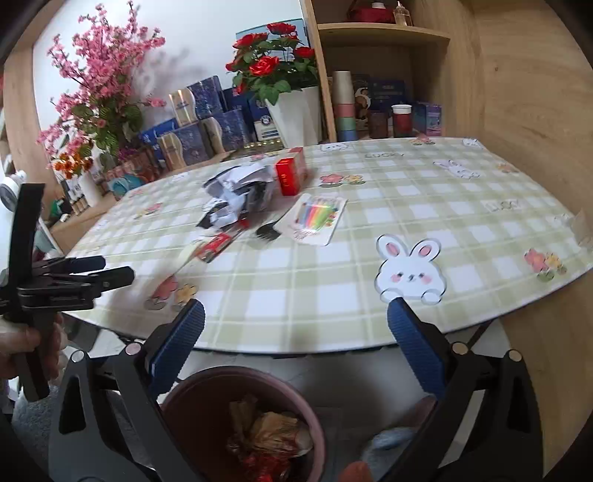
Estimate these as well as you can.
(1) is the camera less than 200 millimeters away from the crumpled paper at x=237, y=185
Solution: no
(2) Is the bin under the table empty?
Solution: No, there is rubbish in it.
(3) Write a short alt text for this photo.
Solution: A gripper faces a table with a checked cloth, crumpled packaging and a colourful card, with a bin of rubbish below and flowers behind.
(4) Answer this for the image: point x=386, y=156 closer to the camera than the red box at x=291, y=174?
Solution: no
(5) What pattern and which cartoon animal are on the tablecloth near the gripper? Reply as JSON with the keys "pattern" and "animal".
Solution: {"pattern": "checked", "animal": "rabbit"}
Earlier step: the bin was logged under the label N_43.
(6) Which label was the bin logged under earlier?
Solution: The bin was logged under the label N_43.
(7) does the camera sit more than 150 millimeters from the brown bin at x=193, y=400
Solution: yes
